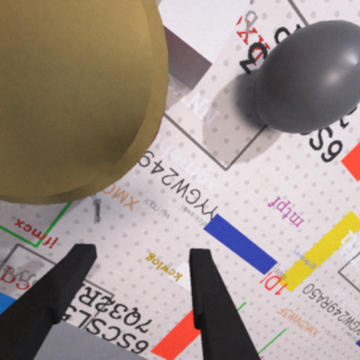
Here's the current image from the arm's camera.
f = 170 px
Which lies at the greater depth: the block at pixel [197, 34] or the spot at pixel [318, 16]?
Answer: the spot at pixel [318, 16]
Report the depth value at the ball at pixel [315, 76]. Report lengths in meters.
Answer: 0.095 meters
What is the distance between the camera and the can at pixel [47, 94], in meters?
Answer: 0.040 meters
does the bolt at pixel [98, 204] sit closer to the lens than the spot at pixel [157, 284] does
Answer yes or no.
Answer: yes
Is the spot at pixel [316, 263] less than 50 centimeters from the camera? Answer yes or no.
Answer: yes
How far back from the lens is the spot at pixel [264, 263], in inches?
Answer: 7.9 inches
